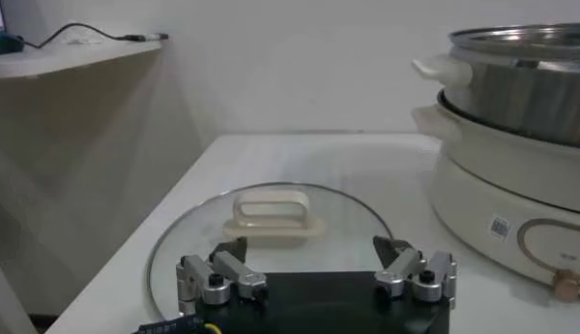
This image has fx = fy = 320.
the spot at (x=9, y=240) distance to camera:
95.2 centimetres
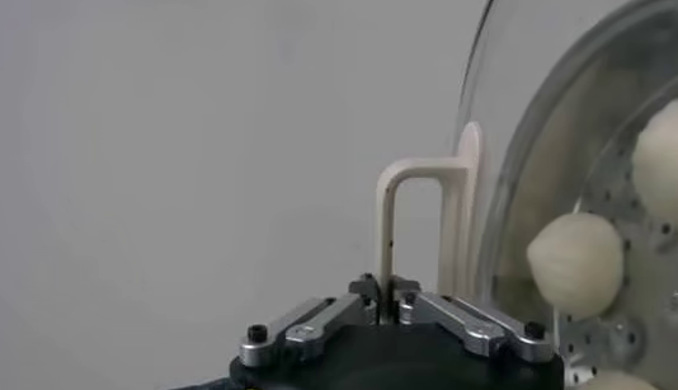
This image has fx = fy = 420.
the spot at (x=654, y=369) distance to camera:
23.8 centimetres
